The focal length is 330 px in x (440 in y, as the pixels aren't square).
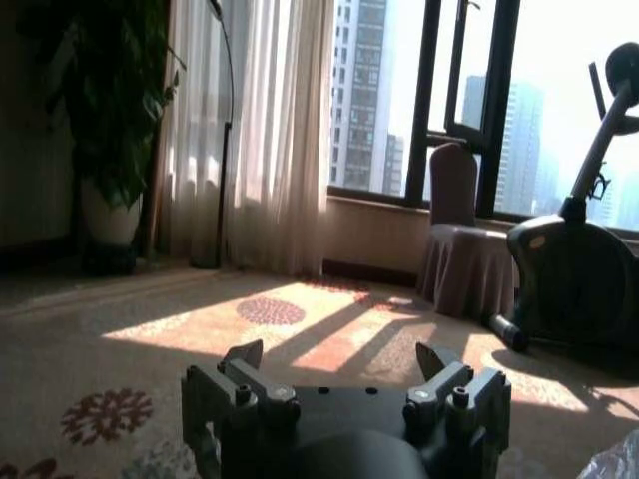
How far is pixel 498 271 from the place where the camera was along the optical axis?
2.077 metres

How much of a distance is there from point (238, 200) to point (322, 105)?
2.806 ft

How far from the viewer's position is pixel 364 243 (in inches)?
103.67

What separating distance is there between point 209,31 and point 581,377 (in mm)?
2863

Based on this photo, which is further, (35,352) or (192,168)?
(192,168)

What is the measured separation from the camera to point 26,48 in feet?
5.829

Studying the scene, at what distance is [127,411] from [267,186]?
1.796m

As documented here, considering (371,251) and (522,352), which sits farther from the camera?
(371,251)

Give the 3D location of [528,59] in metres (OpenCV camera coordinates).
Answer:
(1.665, -1.116, 2.609)

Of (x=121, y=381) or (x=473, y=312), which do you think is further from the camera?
(x=473, y=312)

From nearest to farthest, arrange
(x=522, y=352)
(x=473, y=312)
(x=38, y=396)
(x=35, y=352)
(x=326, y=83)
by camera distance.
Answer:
1. (x=38, y=396)
2. (x=35, y=352)
3. (x=522, y=352)
4. (x=473, y=312)
5. (x=326, y=83)

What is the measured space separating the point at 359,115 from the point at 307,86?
509 mm

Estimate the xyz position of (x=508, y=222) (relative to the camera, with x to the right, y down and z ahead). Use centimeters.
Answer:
(150.0, -12.8, 261.1)

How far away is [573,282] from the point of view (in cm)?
177.9

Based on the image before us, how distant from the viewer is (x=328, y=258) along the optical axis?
8.706 ft

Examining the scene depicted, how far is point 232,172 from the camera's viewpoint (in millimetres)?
2505

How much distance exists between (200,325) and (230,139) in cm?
132.8

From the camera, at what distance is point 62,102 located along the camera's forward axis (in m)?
2.026

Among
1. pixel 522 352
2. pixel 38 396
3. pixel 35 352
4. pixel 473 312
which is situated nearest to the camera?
pixel 38 396

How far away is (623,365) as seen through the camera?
167.3 centimetres

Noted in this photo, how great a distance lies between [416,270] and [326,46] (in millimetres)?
1475

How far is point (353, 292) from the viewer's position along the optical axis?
2259mm

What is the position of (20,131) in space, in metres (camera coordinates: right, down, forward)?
(-1.674, -0.464, 1.791)
